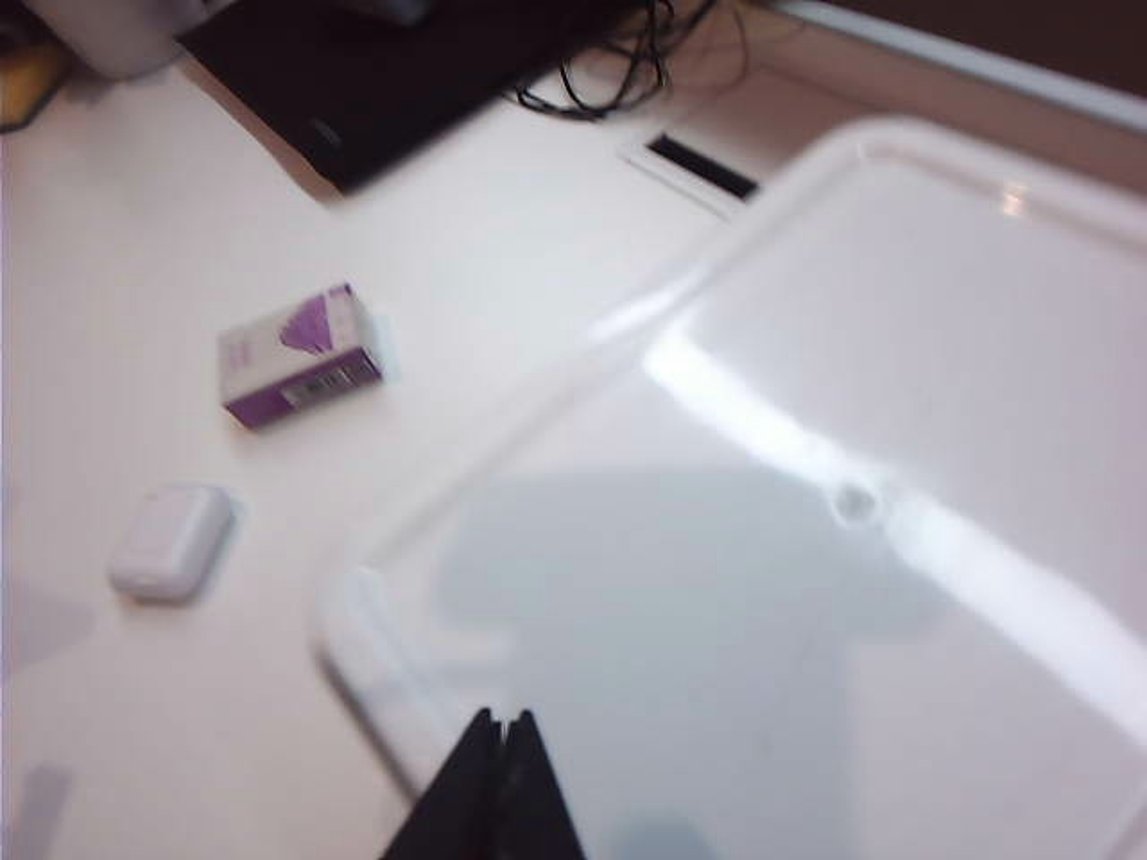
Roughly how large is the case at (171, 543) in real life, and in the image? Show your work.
True size ≈ 5.7 cm
Endpoints: (142, 603), (201, 485)
Size in the image = √((201 − 142)² + (603 − 485)²) = 132 px
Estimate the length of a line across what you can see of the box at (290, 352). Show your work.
True size ≈ 5.5 cm
Endpoints: (276, 315), (313, 408)
Size in the image = √((313 − 276)² + (408 − 315)²) = 100 px
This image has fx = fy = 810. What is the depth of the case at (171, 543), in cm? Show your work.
Depth = focal length × true size ÷ size in the image = 810 × 5.7 ÷ 132 = 35.0 cm
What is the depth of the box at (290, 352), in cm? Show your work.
Depth = focal length × true size ÷ size in the image = 810 × 5.5 ÷ 100 = 44.5 cm
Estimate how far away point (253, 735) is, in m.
0.32
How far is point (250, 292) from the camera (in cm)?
50.1
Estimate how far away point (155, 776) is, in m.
0.32
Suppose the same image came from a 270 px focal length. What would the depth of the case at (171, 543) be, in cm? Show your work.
Depth = focal length × true size ÷ size in the image = 270 × 5.7 ÷ 132 = 11.7 cm
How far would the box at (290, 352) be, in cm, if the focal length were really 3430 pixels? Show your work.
Depth = focal length × true size ÷ size in the image = 3430 × 5.5 ÷ 100 = 188.7 cm
